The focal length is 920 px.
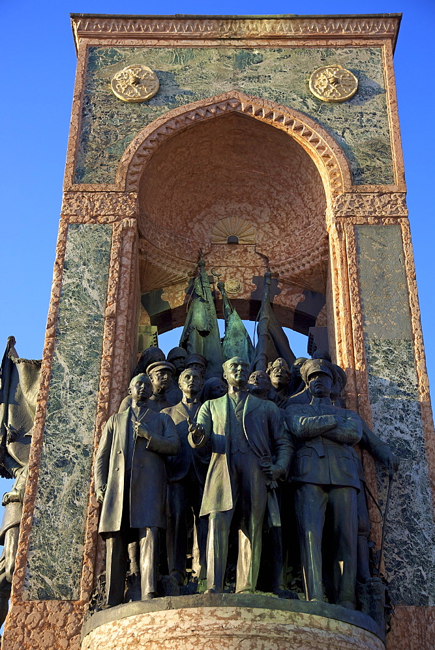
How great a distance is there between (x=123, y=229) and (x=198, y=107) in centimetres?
199

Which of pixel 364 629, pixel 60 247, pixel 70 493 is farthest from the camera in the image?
pixel 60 247

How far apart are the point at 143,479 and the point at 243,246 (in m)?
4.75

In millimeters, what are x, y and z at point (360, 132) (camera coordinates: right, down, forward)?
(1675, -2250, 10703)

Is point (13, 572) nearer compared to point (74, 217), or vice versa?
point (13, 572)

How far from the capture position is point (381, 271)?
31.8ft

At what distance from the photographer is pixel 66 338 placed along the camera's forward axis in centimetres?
925

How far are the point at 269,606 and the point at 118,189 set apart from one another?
17.4ft

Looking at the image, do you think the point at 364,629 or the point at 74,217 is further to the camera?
the point at 74,217

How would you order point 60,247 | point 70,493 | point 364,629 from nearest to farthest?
1. point 364,629
2. point 70,493
3. point 60,247

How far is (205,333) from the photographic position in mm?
10070

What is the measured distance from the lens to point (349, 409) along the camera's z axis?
8.60 metres

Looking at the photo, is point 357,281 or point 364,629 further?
point 357,281

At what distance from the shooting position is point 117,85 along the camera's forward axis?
11.1 m

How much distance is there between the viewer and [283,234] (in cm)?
1154

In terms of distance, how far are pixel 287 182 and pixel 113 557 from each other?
576cm

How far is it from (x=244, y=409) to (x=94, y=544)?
182cm

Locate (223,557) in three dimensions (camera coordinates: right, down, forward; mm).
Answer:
(44, 1766, 6945)

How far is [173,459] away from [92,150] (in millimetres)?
4328

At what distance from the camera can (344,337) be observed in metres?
9.30

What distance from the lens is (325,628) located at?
6668 millimetres

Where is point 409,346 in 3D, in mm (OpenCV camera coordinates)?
(1927, 213, 9210)

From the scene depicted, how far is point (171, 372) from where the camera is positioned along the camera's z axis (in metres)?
8.46
